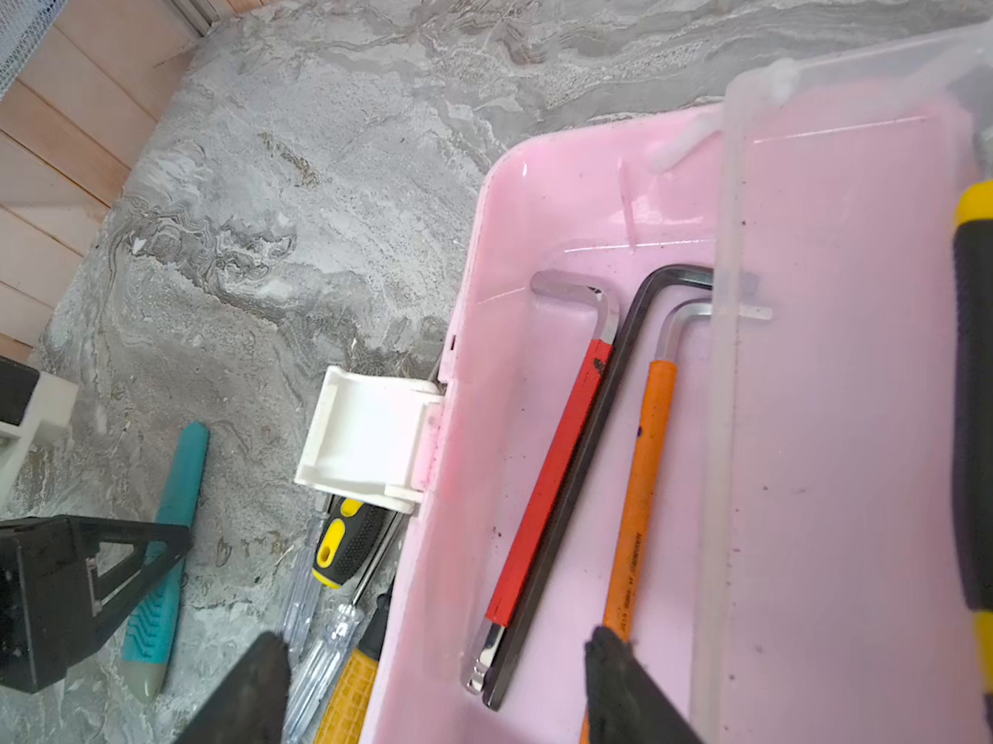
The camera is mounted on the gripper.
**If the aim is to nudge the red-sleeved hex key at pixel (550, 478) so it ends up nearer the small yellow-and-black screwdriver at pixel (340, 543), should the gripper contact the red-sleeved hex key at pixel (550, 478) on its left or right side from the camera's perspective?**
Right

**A scan reads the image's pixels row by row starting from the top. Which does it reach first, the red-sleeved hex key at pixel (550, 478) or the amber-handled screwdriver at pixel (343, 724)?**
The red-sleeved hex key

**If the frame stays fixed, which way must the picture move to put the amber-handled screwdriver at pixel (343, 724) in the centre, left or right?**
Right

**If this photo were rotated 90 degrees counterclockwise, would the small yellow-and-black screwdriver at pixel (340, 543) be above or below the red-sleeved hex key at pixel (550, 478)?**
Below

**If my eyes are on the amber-handled screwdriver at pixel (343, 724) and I'm where the camera is, should I glance left or right to spot the orange-sleeved hex key at pixel (643, 500)?**
Right

